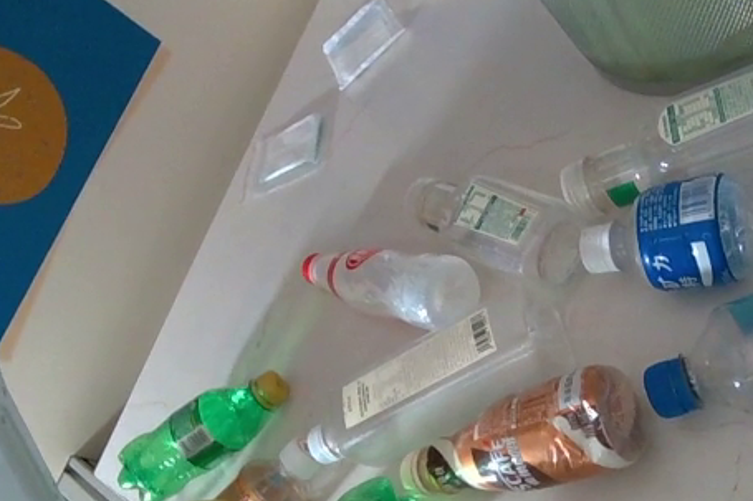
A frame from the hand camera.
If the image were spun a whole turn in its own plane, would the blue-labelled bottle seen at (717, 229) lie to the left or right of the green bottle seen at (224, 419)? Right.
Suppose a hand passes sideways just in front of the lens, blocking the blue-labelled bottle seen at (717, 229) later than the green bottle seen at (224, 419). From which side, left or right, did it enter? Left.
